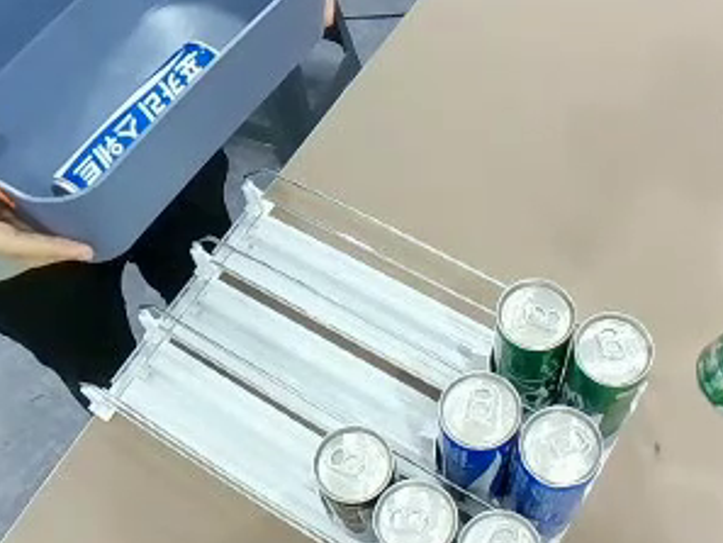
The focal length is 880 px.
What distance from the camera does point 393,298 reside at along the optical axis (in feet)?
2.389

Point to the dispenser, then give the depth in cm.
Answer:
(312, 308), 72.9 cm

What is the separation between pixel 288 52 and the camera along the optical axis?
0.594m

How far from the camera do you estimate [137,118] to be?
58.3 centimetres

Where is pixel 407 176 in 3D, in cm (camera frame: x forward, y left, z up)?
(79.1, -4.2, 8.6)

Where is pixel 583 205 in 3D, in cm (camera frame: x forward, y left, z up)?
(76.0, -19.6, 6.0)

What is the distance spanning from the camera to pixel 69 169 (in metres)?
0.564

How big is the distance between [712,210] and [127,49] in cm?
51.5

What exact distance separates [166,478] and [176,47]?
33.7 cm

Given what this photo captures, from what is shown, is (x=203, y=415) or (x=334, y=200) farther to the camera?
(x=334, y=200)

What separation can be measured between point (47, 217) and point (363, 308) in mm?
299

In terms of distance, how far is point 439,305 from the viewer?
72.1cm

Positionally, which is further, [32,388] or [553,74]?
[32,388]

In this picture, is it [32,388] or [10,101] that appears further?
[32,388]

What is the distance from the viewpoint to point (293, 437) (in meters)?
0.674

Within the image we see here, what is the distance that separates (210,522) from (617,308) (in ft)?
1.223

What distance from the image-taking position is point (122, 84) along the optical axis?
61.7 centimetres

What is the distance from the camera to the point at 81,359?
3.300 ft
